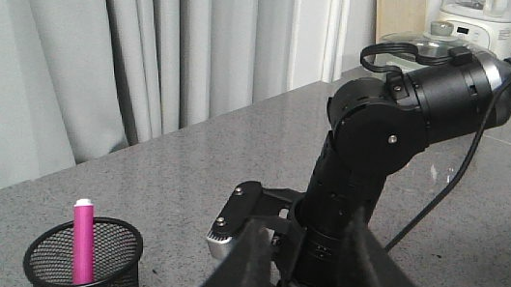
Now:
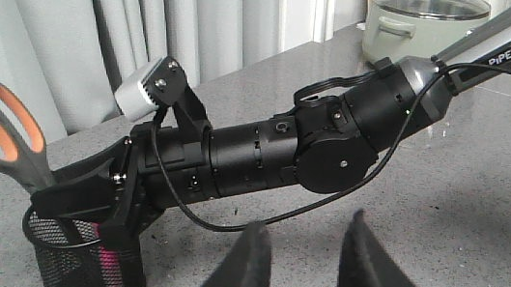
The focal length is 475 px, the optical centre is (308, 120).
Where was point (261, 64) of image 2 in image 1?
[269, 101]
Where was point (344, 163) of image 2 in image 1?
moved
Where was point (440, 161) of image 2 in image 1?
[442, 208]
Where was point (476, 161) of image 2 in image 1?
[479, 210]
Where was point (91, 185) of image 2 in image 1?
moved
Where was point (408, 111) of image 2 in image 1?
moved
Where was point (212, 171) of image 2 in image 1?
moved
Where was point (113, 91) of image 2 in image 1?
[123, 120]
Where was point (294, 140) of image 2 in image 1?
moved
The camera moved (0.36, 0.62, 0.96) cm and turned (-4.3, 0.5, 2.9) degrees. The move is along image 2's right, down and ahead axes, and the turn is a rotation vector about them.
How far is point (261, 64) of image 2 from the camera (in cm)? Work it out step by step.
Match in image 1: (269, 101)
Lens distortion: small
Corrected for the turn = (269, 101) rotated by (4.3, -0.5, -2.9) degrees = (263, 67)
Parallax in y = 67 − 64 = 3 px, too small to triangulate
Depth ≈ 97.5 cm
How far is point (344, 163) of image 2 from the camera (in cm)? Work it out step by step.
Match in image 1: it moved, so can't triangulate
Depth ≈ 36.0 cm
